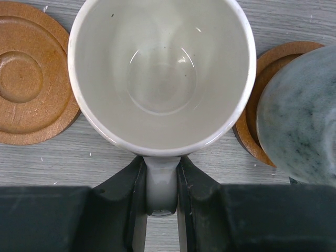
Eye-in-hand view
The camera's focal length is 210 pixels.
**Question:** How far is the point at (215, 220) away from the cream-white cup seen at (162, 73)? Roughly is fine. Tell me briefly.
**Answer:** ~131mm

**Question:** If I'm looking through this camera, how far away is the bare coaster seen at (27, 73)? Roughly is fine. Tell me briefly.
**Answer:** Looks like 165mm.

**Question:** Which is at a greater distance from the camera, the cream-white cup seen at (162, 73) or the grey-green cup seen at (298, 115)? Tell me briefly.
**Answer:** It's the cream-white cup.

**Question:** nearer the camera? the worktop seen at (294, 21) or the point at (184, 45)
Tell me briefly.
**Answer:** The point at (184, 45) sits closer.

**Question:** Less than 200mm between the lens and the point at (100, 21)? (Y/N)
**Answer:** Y.

